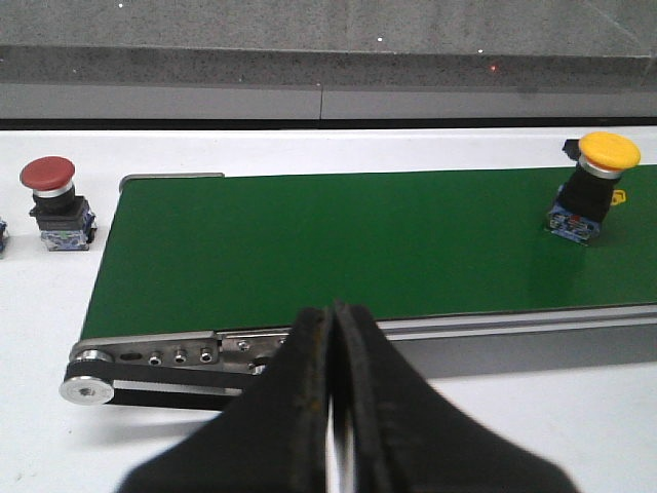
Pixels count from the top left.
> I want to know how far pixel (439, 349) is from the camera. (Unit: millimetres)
about 382 millimetres
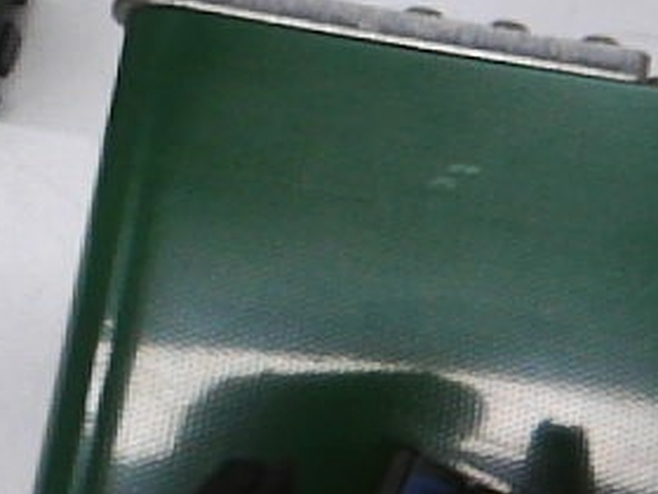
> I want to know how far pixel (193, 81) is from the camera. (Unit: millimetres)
about 173 millimetres
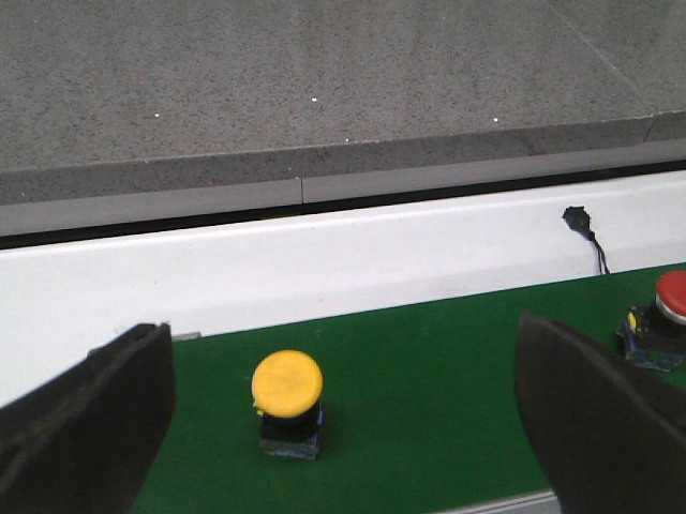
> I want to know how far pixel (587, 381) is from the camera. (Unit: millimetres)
about 85 millimetres
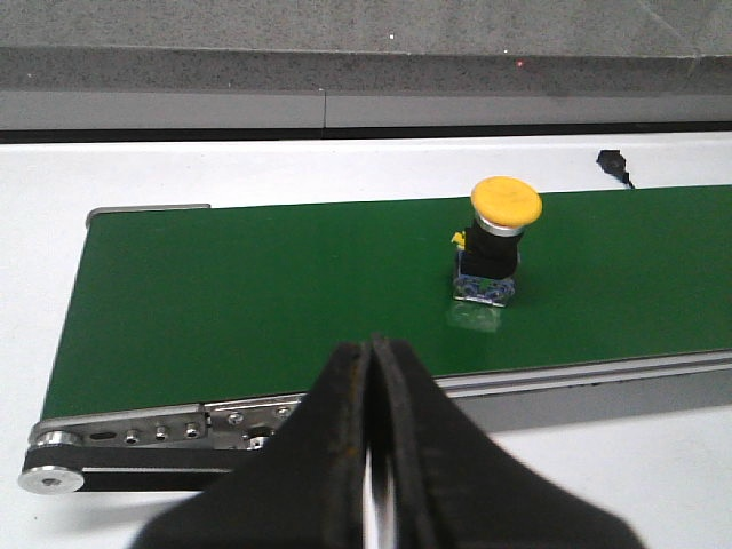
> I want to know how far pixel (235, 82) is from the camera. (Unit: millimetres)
about 518 millimetres
